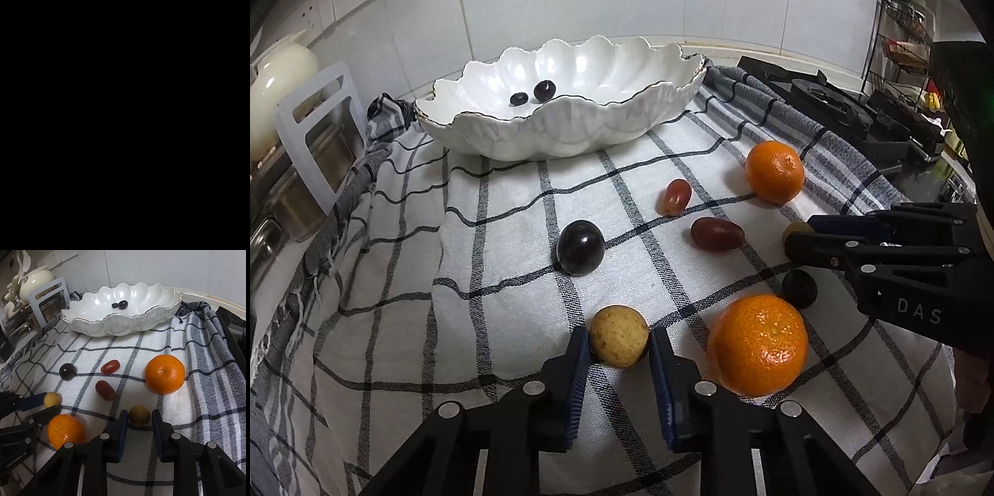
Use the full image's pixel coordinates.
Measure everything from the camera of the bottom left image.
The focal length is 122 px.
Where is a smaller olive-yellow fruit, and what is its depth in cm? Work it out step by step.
Location: (139, 415)
Endpoints: (139, 405), (139, 427)
Span in the image = 427 - 405 = 22 px
True span: about 2.2 cm
Distance from the camera = focal length * true span / span in the image = 122 * 2.2 / 22 = 12.2 cm
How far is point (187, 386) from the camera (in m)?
0.152
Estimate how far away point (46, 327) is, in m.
0.280
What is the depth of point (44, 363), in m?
0.186
